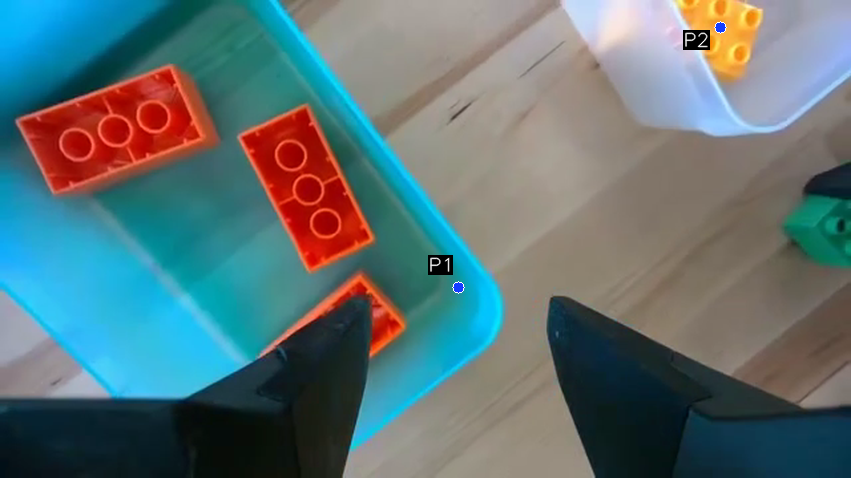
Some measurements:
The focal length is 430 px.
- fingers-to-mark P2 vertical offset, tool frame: 8.2 cm up
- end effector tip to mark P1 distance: 10.8 cm
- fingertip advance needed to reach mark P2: 12.1 cm
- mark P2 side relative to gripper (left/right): right
